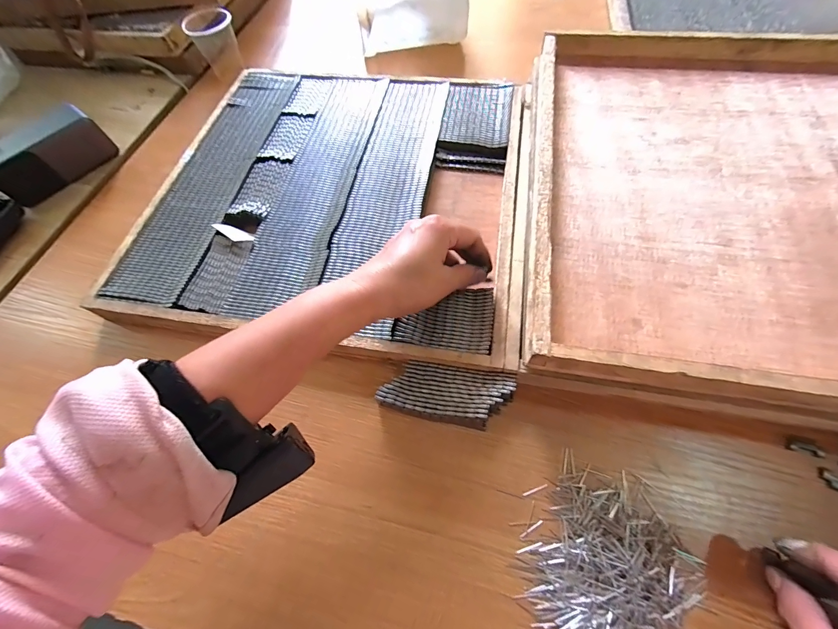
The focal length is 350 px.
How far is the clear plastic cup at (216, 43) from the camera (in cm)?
53.5
